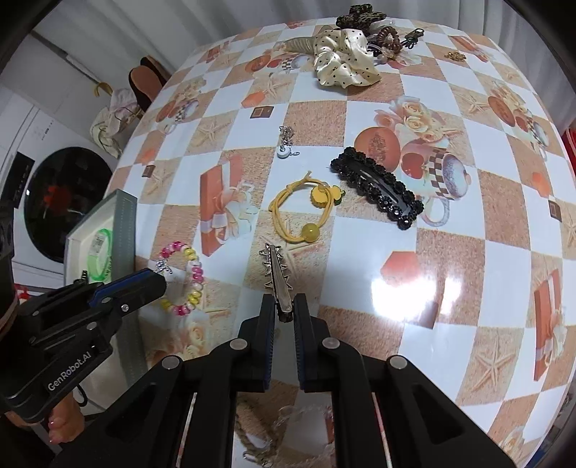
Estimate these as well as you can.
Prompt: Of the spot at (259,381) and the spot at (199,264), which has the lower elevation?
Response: The one that's lower is the spot at (199,264).

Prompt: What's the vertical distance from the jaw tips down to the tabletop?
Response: The fingertips are 3.3 centimetres off the tabletop.

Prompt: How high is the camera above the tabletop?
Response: The camera is 16.0 centimetres above the tabletop.

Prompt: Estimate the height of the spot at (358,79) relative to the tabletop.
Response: Measured up from the tabletop, the spot at (358,79) is at 1.9 centimetres.

